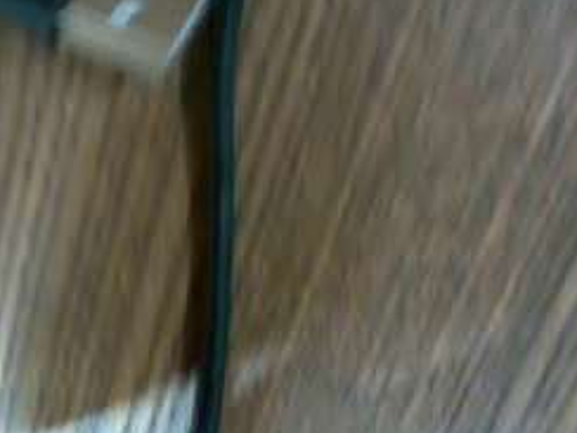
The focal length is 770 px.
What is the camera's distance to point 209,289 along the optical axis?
94 millimetres

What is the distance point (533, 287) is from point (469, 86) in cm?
2.4

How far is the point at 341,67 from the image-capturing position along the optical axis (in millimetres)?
88

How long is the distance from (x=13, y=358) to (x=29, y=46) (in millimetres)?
41

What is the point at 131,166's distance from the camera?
0.091 meters

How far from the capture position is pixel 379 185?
0.091 meters

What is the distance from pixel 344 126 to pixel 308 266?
1.7 cm

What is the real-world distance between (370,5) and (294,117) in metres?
0.014

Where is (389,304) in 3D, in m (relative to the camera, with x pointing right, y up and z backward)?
(0.011, -0.010, -0.095)

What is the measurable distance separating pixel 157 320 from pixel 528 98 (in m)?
0.049

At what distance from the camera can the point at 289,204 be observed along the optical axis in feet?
0.302

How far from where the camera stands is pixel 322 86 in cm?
8.9

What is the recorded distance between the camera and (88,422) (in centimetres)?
9.9

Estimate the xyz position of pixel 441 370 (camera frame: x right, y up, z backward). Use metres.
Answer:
(0.017, -0.018, -0.097)

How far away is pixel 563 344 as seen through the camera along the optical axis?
95 mm

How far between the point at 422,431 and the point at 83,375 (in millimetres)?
42

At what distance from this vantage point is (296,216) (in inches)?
3.63

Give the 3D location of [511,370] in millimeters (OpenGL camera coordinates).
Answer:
(25, -18, -96)
